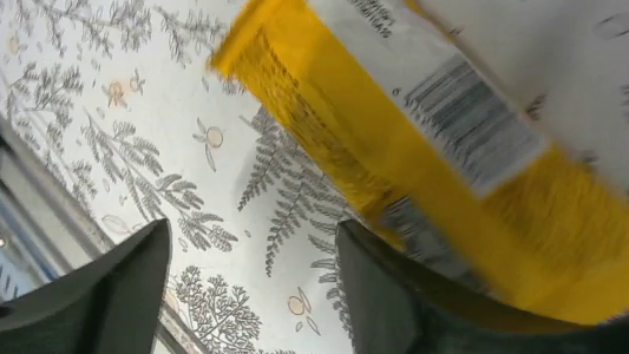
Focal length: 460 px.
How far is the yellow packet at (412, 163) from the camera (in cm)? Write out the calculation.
Actual span ≈ 5.1 cm
Edges: (362, 214), (492, 84)
Span in pixels = √((492 − 362)² + (214 − 84)²) = 184 px
Depth = focal length × actual span / span in pixels = 460 × 5.1 / 184 = 12.8 cm
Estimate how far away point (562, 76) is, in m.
0.114
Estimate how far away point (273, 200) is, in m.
0.175
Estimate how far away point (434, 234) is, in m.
0.127
